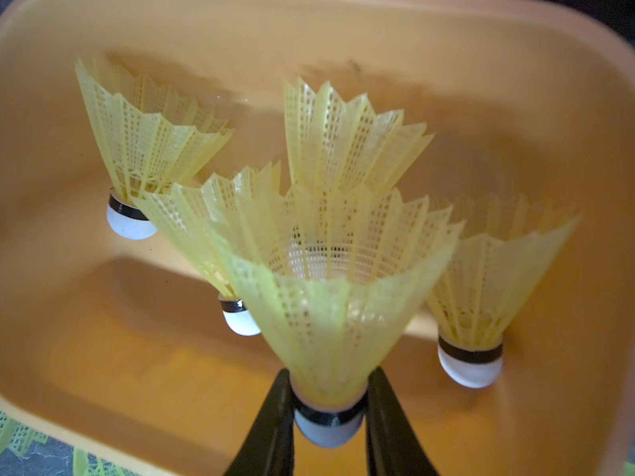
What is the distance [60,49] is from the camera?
121 mm

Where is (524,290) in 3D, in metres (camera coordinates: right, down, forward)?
(0.073, 0.017, 0.091)

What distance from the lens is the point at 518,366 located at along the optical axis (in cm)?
10.5

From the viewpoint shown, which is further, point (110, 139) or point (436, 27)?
point (110, 139)

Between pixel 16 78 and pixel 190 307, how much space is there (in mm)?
123

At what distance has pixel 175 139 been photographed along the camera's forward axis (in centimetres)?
12.3

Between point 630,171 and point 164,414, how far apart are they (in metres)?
0.183

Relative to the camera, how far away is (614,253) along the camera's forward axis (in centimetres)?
7.4

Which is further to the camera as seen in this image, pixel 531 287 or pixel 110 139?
pixel 110 139

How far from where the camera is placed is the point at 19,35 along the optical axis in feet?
0.365

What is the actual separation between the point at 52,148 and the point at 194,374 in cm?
12.5

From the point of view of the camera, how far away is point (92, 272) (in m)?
0.164

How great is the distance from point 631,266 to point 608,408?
37 mm

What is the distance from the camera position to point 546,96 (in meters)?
0.086

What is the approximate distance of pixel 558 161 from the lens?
9.5 cm

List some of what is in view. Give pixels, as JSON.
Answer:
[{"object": "yellow-green shuttlecock", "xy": [332, 313]}]

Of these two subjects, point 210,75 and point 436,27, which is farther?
point 210,75

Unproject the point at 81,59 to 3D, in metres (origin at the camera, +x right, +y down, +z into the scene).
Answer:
(-0.107, -0.076, 0.125)
